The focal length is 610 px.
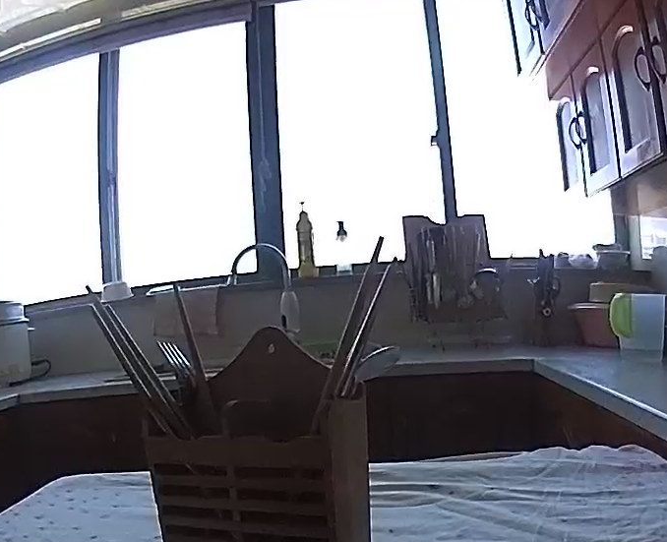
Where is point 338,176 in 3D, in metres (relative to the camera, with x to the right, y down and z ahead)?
(0.019, -0.356, 2.253)

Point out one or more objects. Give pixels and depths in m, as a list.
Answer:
- wooden utensil holder (260, 512): 0.369 m

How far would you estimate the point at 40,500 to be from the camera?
63.9 cm

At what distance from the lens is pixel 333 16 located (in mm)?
2316

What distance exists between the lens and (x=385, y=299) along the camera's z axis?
77.41 inches

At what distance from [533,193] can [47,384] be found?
5.831ft

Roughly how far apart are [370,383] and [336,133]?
114.9 cm

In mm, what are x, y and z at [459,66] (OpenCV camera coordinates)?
(470, -822, 2248)

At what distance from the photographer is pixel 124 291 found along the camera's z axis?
86.55 inches

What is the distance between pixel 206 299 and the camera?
2.056m

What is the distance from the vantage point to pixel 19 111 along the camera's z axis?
242.8 centimetres

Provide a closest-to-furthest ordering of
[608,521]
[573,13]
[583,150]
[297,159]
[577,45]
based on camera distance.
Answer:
[608,521], [573,13], [577,45], [583,150], [297,159]

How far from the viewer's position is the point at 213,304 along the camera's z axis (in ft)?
6.727

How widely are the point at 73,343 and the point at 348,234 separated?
1092 millimetres

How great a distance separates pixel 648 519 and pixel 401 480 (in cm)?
26.6

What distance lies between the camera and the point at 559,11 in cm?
147.0

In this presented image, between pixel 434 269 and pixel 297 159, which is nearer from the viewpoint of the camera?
pixel 434 269

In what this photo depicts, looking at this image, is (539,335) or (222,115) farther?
(222,115)
